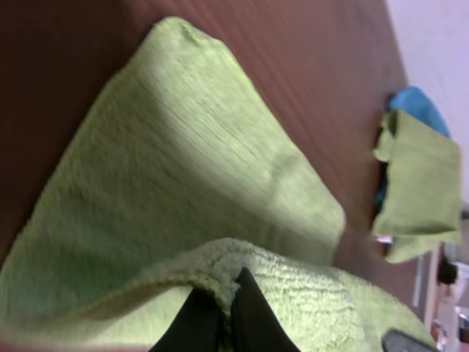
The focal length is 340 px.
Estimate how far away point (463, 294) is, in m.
1.17
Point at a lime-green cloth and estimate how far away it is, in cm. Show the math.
Location: (418, 215)
Edge pixels: (415, 256), (419, 121)
Apparent span = sqrt((419 - 415)^2 + (256 - 121)^2) = 135 px
Actual span ≈ 22.2 cm
Depth = focal length * actual span / apparent span = 340 * 22.2 / 135 = 55.9 cm
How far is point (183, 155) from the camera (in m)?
0.19
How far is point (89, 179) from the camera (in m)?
0.15
